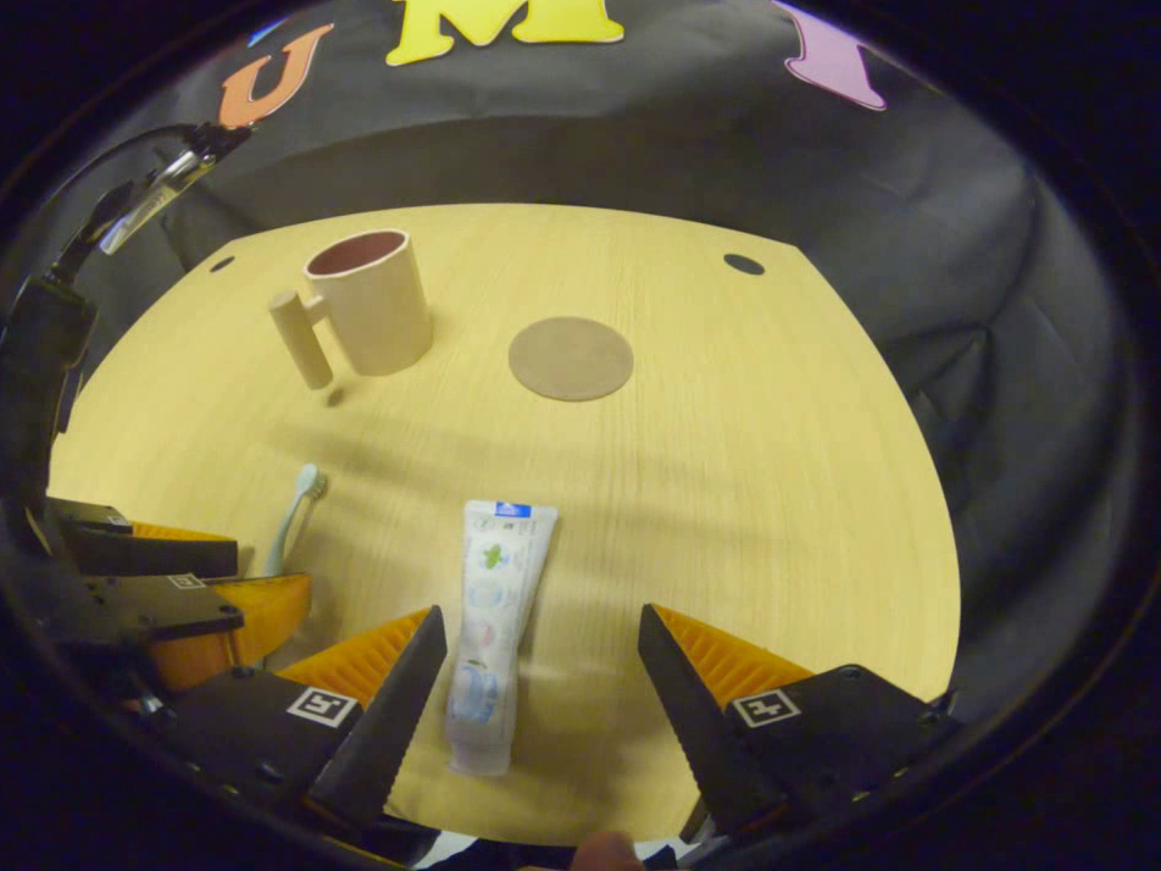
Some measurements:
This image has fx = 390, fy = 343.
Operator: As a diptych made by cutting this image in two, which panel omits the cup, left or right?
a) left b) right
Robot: b
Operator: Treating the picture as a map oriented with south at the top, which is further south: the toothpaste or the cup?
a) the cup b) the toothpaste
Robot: a
